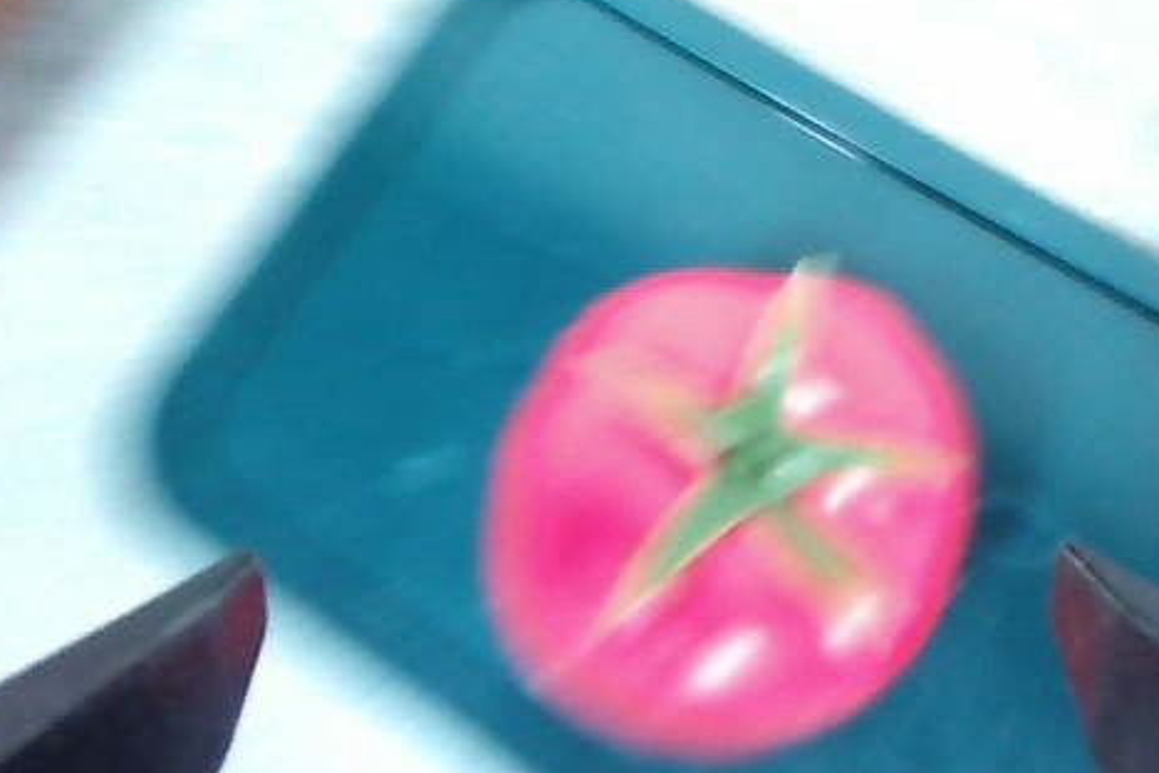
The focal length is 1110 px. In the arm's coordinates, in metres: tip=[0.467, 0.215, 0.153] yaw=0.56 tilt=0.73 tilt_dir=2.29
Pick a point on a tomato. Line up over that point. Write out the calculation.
Tomato: pixel (729, 511)
Spot straight below the gripper: (706, 619)
Gap right in the image ~ 0.004 m
Gap up in the image ~ 0.015 m
Image right, in the arm's axes = (cos(yaw), sin(yaw)) = (cos(0.56), sin(0.56)) = (0.847, 0.531)
Image up, in the arm's axes = (-sin(yaw), cos(yaw)) = (-0.531, 0.847)
Move = gap right * image right + gap up * image up = 0.004 * (0.847, 0.531) + 0.015 * (-0.531, 0.847) = (-0.005, 0.015) m
New position = tip + move = (0.467, 0.215) + (-0.005, 0.015) = (0.462, 0.230) m
Length of the move = sqrt((-0.005)**2 + 0.015**2) = 0.016 m
Lined up to begin with (within 0.02 m)? 0.016 < 0.02, so yes
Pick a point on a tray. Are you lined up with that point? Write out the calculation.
Tray: pixel (342, 345)
Spot straight below the gripper: (706, 619)
Gap right in the image ~ -0.087 m
Gap up in the image ~ 0.064 m
Image right, in the arm's axes = (cos(yaw), sin(yaw)) = (cos(0.56), sin(0.56)) = (0.847, 0.531)
Image up, in the arm's axes = (-sin(yaw), cos(yaw)) = (-0.531, 0.847)
Move = gap right * image right + gap up * image up = -0.087 * (0.847, 0.531) + 0.064 * (-0.531, 0.847) = (-0.108, 0.008) m
New position = tip + move = (0.467, 0.215) + (-0.108, 0.008) = (0.359, 0.223) m
Length of the move = sqrt((-0.108)**2 + 0.008**2) = 0.108 m
Lined up (within 0.02 m)? 0.108 >= 0.02, so no
